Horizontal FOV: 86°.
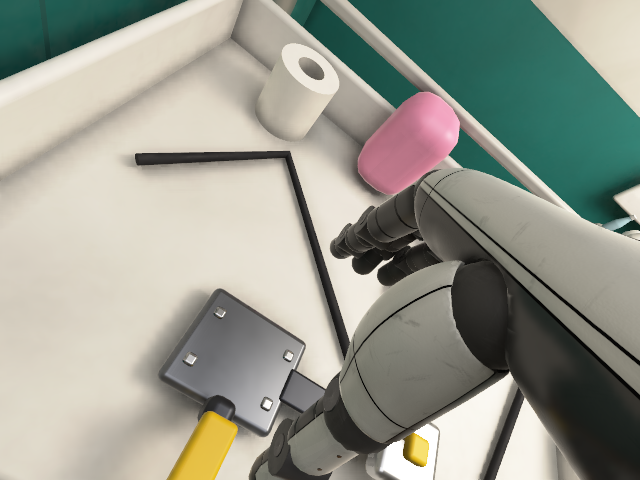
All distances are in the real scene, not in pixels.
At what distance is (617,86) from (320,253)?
1745mm

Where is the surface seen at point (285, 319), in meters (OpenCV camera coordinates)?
(-0.049, 0.112, 0.480)

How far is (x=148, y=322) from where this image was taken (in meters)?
0.391

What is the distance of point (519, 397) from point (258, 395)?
51.5 cm

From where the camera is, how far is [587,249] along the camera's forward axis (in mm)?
80

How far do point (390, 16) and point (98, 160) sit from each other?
63.50 inches

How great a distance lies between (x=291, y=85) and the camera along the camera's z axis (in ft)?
1.788

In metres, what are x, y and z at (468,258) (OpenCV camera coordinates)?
(0.048, 0.006, 0.109)

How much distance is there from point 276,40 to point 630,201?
1938 millimetres

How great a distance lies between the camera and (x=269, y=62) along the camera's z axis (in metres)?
0.694

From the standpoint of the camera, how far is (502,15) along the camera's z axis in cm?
144.9

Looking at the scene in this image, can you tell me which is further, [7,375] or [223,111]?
[223,111]

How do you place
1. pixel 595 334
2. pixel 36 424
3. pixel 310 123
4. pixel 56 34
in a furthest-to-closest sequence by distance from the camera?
pixel 310 123, pixel 56 34, pixel 36 424, pixel 595 334

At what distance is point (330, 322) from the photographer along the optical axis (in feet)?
1.692

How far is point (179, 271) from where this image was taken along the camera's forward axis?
1.423ft

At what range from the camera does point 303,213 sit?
0.569 metres

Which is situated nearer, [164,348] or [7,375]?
[7,375]

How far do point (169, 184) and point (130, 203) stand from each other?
0.060 m

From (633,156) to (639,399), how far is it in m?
2.198

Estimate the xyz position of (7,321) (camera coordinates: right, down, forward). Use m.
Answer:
(-0.302, 0.079, 0.329)

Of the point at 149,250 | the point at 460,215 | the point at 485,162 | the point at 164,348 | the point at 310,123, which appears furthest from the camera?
the point at 485,162

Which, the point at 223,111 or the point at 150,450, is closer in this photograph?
the point at 150,450

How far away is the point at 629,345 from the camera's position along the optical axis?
63 millimetres
